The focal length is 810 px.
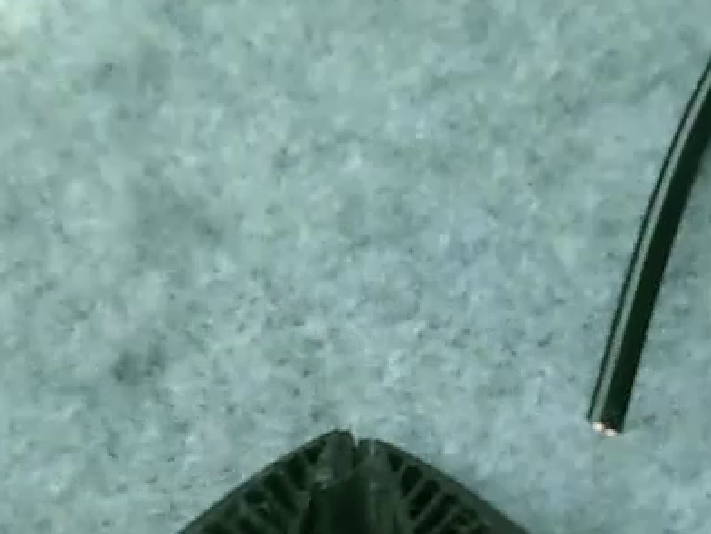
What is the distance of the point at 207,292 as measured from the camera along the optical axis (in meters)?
0.129

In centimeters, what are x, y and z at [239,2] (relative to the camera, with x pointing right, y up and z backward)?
(-1.7, 3.9, -12.6)

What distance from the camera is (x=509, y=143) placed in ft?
0.401

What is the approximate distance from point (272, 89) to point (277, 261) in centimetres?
2.6

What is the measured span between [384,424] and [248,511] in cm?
3.0

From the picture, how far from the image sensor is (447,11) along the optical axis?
0.123m

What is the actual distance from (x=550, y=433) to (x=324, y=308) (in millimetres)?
40

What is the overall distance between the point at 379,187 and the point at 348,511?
0.048 m

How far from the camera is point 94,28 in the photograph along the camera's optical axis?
0.423 ft

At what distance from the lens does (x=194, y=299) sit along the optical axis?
12.9 centimetres

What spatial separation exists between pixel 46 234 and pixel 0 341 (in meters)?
0.018

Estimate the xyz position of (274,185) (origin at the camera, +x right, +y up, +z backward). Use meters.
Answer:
(-0.012, 0.012, -0.127)

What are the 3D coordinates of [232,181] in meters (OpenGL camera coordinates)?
(-0.019, 0.013, -0.128)

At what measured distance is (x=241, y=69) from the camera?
4.99 inches

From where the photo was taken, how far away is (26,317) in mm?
133

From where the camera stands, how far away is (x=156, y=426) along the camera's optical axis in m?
0.131

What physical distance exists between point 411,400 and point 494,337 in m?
0.016

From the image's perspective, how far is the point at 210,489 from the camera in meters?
0.131
